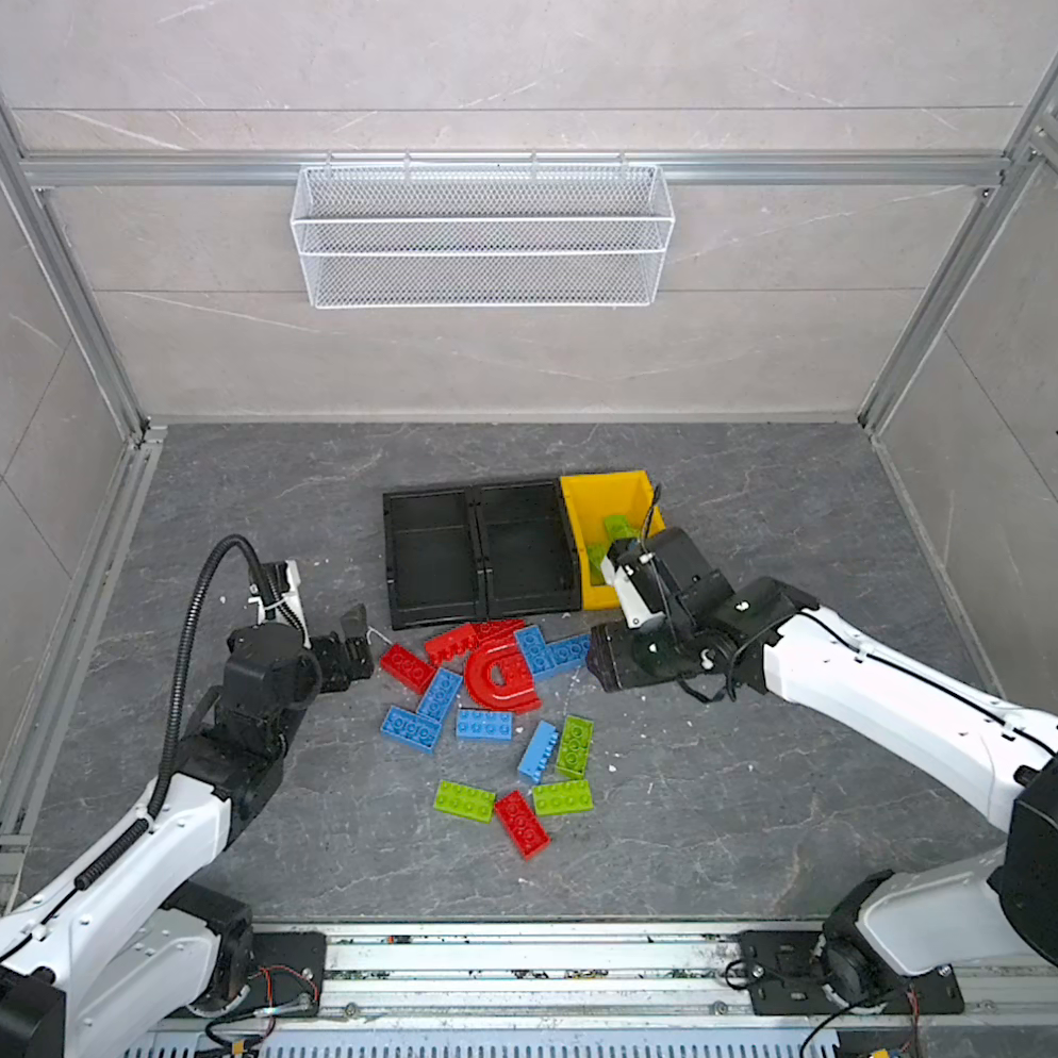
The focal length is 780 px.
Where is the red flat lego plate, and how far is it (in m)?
(417, 674), 0.935 m
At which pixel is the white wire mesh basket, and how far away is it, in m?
(361, 245), 0.903 m
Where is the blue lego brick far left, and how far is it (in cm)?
(408, 726), 89.8 cm
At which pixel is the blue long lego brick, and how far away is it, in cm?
(439, 697), 91.9 cm
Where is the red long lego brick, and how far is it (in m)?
(458, 644), 0.959 m
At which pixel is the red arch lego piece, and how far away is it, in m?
(500, 676), 0.946 m
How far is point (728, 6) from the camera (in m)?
0.813
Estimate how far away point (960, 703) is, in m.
0.490
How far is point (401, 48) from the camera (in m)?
0.838
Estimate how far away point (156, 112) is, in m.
0.899
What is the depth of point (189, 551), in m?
1.079
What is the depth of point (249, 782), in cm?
61.7
